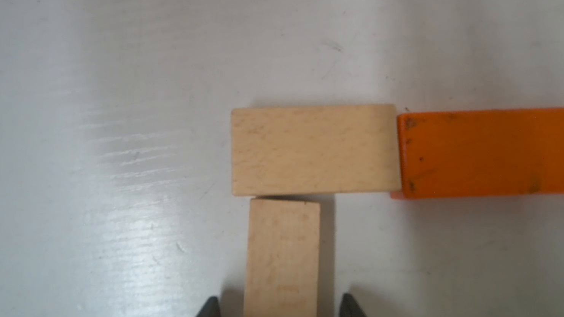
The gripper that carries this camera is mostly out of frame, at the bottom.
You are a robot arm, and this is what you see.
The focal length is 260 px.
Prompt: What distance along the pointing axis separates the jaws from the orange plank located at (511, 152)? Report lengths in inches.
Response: 0.8 in from the fingertips.

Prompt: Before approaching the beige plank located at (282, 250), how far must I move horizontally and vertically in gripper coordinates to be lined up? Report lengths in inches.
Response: The sideways and vertical offset from the gripper's axis to the beige plank located at (282, 250) is 0.1 in right and 0.9 in up.

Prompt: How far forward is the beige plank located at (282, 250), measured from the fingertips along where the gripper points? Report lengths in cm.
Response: About 0.6 cm, forward only.

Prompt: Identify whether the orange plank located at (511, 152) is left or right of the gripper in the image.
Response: It's right for the orange plank located at (511, 152).

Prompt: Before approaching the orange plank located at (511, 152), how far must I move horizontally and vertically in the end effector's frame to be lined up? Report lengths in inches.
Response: The gripper should go 3.3 in right and 2.0 in up.

